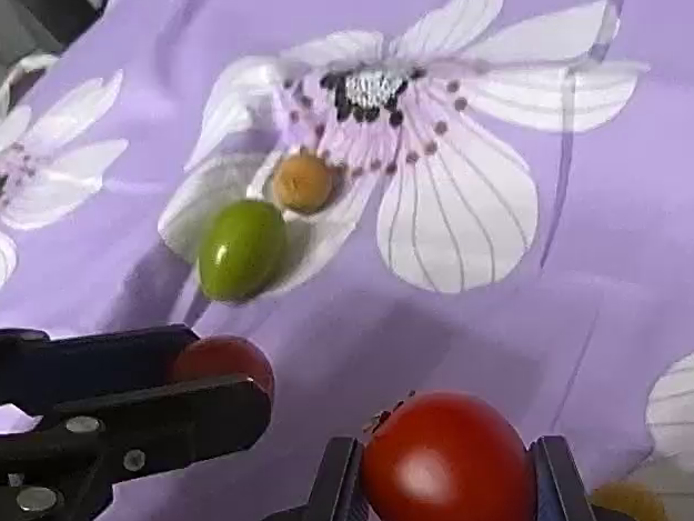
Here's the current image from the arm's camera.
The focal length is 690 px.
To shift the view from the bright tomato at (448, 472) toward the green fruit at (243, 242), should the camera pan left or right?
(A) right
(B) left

B

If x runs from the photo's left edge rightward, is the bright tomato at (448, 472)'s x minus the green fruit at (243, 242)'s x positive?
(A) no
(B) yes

B

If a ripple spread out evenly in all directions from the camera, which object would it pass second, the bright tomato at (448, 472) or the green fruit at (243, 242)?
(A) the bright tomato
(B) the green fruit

B

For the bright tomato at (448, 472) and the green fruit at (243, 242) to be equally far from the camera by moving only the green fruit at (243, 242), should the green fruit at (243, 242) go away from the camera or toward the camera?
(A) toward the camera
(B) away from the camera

A

